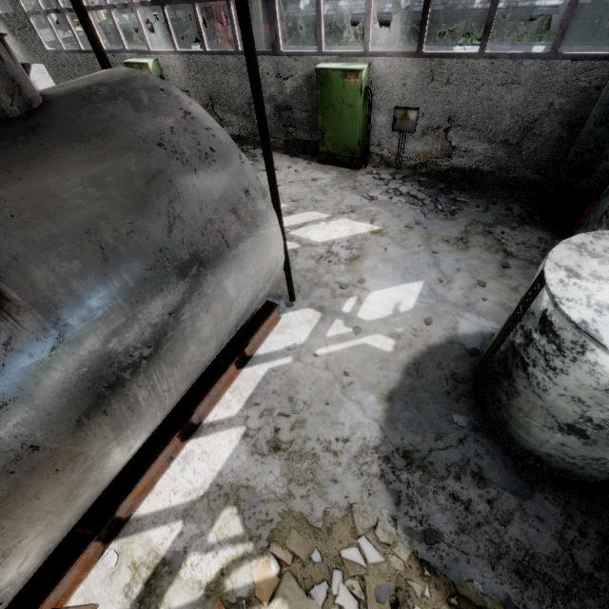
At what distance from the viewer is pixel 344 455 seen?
4039mm

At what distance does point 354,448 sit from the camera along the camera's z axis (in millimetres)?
4086

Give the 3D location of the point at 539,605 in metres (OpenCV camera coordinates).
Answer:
(2.31, 2.97, 3.00)

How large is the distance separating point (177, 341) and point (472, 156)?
859 cm

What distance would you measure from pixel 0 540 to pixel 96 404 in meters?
0.99

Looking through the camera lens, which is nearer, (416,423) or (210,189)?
(210,189)

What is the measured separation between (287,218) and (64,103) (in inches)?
212

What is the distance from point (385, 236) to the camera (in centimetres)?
701

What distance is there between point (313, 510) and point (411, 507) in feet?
3.82

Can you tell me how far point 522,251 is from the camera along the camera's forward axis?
6.29m

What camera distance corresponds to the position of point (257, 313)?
5.30 m

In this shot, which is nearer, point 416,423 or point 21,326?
point 21,326

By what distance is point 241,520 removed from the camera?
3.67 meters

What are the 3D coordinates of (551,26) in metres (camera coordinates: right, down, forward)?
(16.56, -18.67, 20.42)

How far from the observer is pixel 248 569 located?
3.36 meters

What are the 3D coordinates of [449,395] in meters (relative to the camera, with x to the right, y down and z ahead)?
(2.12, 1.33, 4.45)

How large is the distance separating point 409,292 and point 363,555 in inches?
162

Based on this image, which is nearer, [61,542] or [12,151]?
[12,151]

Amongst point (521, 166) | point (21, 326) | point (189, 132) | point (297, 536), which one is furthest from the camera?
point (521, 166)

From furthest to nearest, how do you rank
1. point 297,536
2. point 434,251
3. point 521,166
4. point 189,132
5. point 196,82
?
1. point 196,82
2. point 521,166
3. point 434,251
4. point 297,536
5. point 189,132

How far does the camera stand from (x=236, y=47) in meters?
9.05

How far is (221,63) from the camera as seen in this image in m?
9.59

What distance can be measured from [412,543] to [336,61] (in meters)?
10.1
